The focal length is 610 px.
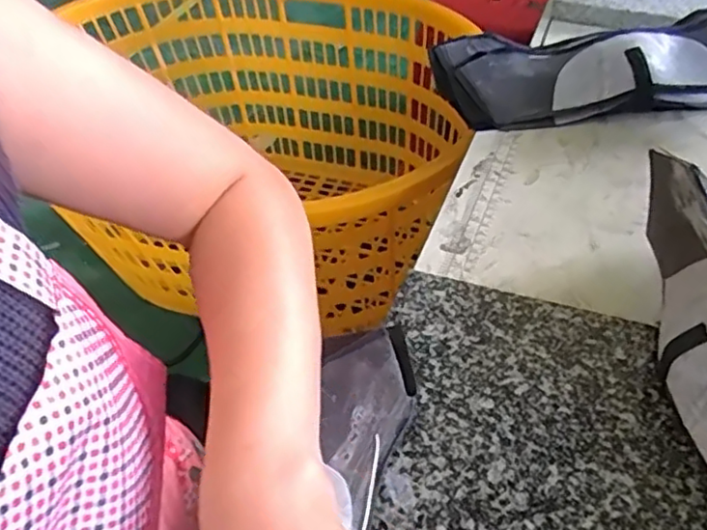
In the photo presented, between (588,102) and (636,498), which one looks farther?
(588,102)

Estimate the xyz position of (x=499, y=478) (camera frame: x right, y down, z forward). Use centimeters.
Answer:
(8.1, 11.7, 32.1)

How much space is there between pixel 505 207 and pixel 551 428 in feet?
0.683

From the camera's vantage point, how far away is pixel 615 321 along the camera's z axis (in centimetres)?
37.8

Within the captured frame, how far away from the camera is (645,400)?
1.108ft

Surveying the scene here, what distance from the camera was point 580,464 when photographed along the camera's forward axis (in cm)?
31.9

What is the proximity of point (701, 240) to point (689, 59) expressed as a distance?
26.6 cm

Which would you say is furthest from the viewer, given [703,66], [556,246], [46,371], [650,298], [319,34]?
[319,34]

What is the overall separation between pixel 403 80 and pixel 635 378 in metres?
0.681

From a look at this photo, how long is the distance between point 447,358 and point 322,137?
0.737 metres

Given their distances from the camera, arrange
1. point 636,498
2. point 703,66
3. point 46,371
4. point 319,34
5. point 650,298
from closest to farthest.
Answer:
point 46,371 < point 636,498 < point 650,298 < point 703,66 < point 319,34

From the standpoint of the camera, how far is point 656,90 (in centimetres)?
51.9

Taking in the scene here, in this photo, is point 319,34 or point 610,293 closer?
point 610,293

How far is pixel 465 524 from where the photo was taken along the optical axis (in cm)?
30.8

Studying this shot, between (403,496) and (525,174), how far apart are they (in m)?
0.305

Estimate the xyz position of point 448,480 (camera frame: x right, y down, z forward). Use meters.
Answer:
(0.053, 0.118, 0.325)

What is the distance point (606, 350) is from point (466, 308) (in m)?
0.095

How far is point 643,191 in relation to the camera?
47.8 centimetres

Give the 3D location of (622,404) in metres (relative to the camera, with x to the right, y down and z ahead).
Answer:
(0.160, 0.083, 0.339)

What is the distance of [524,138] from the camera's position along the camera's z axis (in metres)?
0.547

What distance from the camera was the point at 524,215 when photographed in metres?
0.476

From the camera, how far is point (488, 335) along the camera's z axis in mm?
386
